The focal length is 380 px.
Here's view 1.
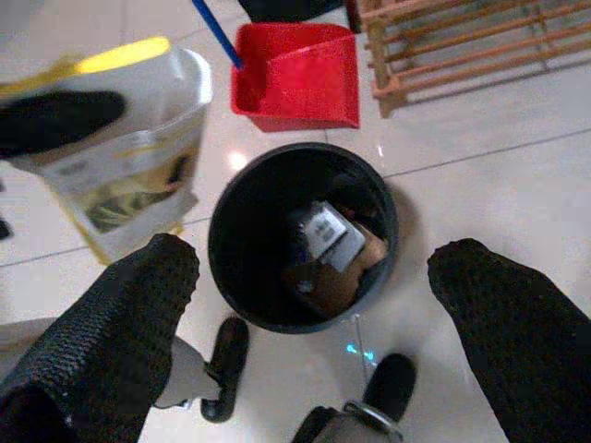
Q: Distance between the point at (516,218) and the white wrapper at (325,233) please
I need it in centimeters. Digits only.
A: 31.4
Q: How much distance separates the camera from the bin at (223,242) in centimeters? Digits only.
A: 54.5
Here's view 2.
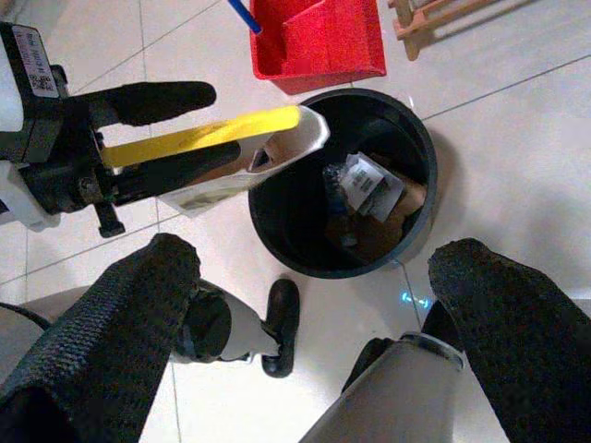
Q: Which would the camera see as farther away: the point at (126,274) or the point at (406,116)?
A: point at (406,116)
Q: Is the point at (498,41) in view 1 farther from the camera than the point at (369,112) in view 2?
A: yes
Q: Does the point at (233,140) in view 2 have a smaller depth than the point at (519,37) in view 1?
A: yes
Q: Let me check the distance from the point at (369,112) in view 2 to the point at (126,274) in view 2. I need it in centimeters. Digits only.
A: 54.4
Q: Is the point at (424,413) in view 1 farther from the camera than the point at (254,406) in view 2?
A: no
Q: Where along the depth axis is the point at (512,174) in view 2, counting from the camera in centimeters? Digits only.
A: 58.8
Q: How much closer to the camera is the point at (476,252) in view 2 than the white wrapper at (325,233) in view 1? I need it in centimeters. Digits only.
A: 53.5
